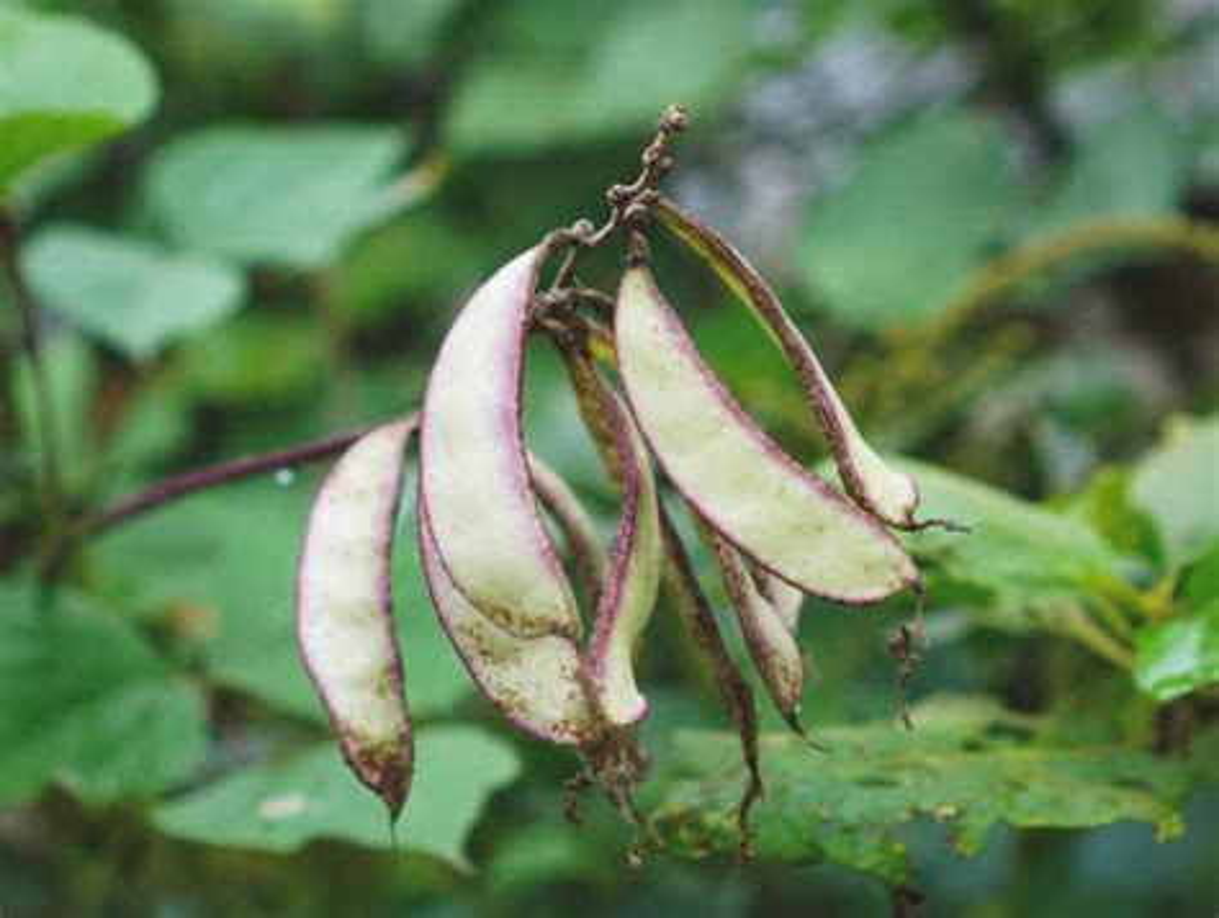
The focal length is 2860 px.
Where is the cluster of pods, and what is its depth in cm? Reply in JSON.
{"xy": [536, 502], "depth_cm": 54.5}
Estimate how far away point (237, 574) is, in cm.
87.7
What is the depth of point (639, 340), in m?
0.557
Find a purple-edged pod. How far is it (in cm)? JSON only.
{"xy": [358, 610], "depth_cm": 58.2}
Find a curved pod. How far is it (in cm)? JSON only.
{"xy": [492, 464], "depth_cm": 54.1}
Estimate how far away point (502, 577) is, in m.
0.538
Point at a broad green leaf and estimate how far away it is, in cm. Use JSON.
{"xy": [914, 785], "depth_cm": 63.9}
